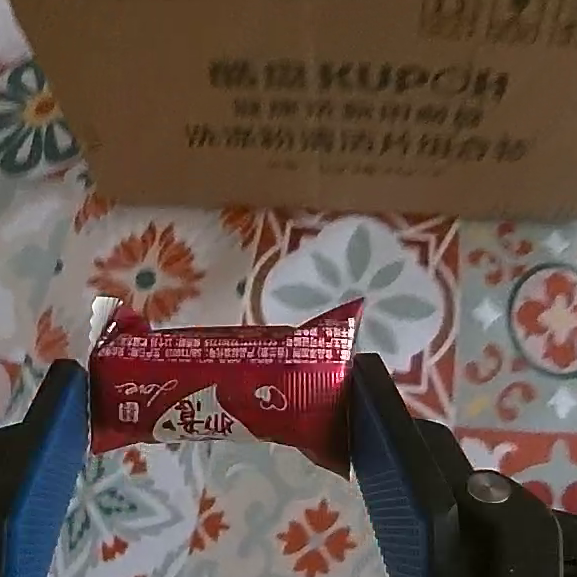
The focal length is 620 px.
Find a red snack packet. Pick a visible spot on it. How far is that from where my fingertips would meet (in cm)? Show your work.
Where the fingertips would meet: at (218, 381), depth ≈ 12.9 cm
Red snack packet: at (184, 382), depth ≈ 10.8 cm
Forward = object depth − fingertip depth = 10.8 − 12.9 = -2.1 cm
Right of the fingertips ≈ -0.6 cm
Down from the fingertips ≈ -0.6 cm
Distance = √(forward² + right² + down²) = √((-2.1)² + (-0.6)² + (-0.6)²) = 2.3 cm
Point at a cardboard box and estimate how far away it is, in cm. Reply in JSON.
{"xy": [234, 35], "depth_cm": 19.3}
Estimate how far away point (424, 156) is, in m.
0.23
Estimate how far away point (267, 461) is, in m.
0.22
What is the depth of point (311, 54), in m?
0.20
